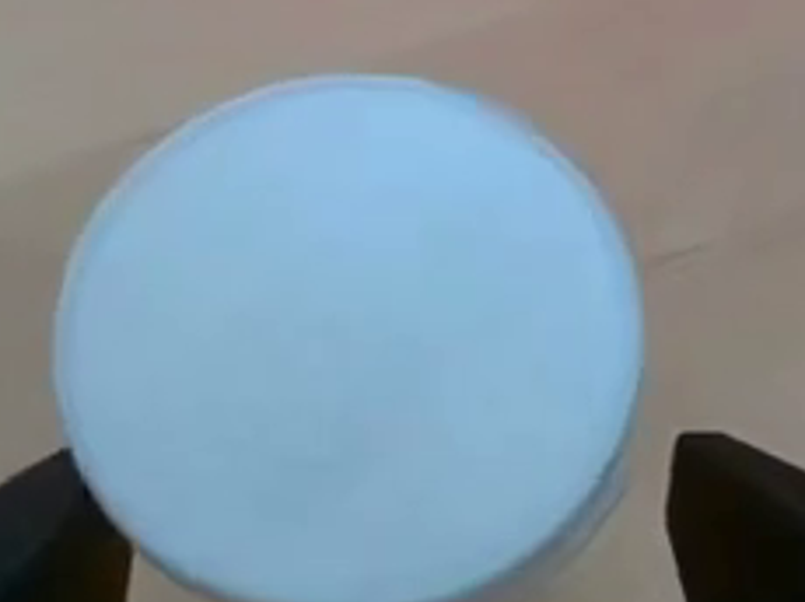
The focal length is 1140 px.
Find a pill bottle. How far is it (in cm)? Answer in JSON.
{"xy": [351, 355], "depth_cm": 8.1}
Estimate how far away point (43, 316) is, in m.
0.158
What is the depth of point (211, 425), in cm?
7.8
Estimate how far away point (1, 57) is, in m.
0.179
